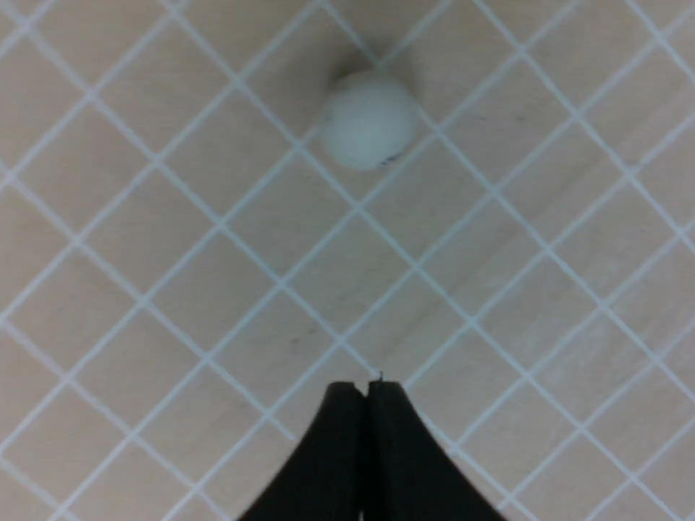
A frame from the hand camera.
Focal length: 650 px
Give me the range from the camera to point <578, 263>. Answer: It's about 303 mm away.
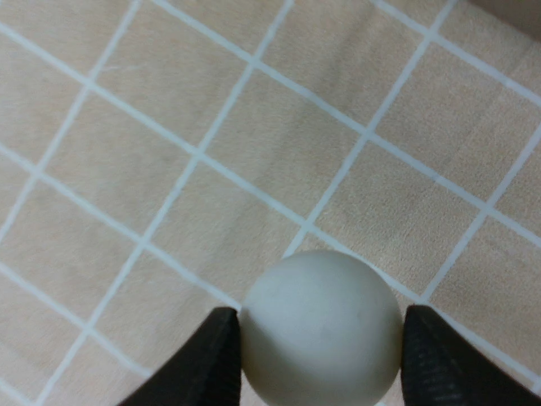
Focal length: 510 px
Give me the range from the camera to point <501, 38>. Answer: It's about 173 mm away.
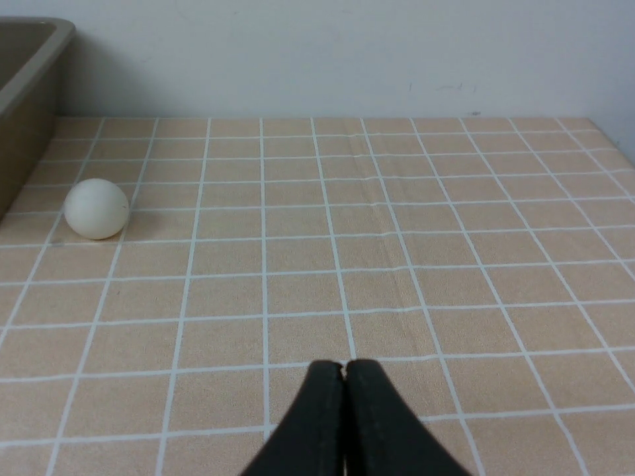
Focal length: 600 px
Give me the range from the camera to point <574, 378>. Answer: It's about 316 mm away.
